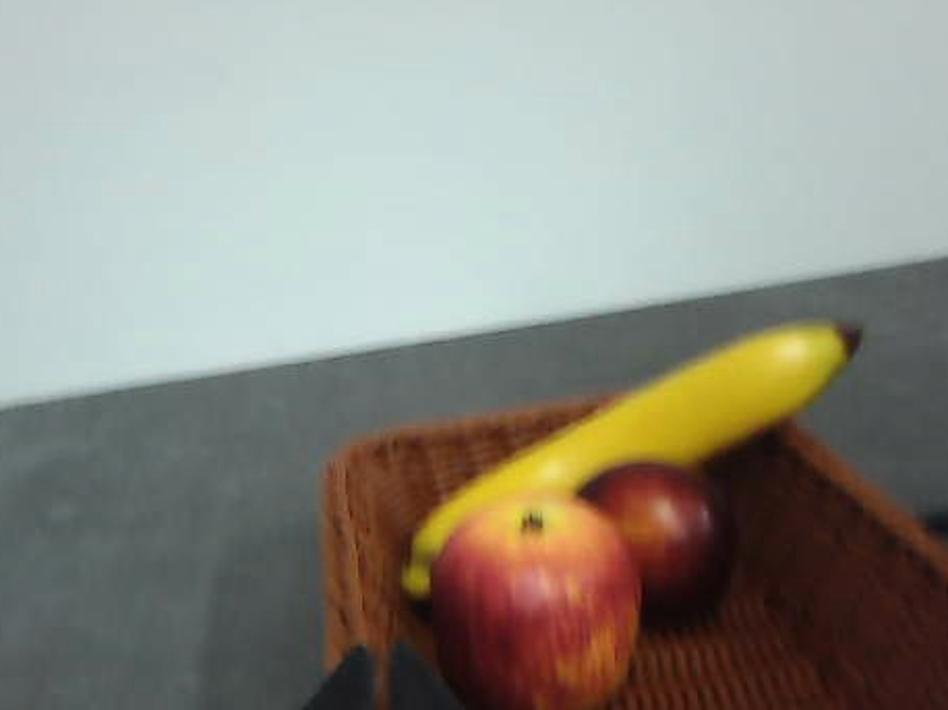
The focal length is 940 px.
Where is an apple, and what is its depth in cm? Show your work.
Position in the image: (535, 580)
Edge pixels: (433, 606), (638, 606)
Span in pixels = 638 - 433 = 205 px
True span ≈ 6.5 cm
Distance from the camera = focal length × true span / span in pixels = 940 × 6.5 / 205 = 29.8 cm
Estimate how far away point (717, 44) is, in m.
0.652
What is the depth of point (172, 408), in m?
0.675
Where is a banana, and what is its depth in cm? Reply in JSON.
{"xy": [742, 388], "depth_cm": 36.1}
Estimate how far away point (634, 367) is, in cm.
62.7
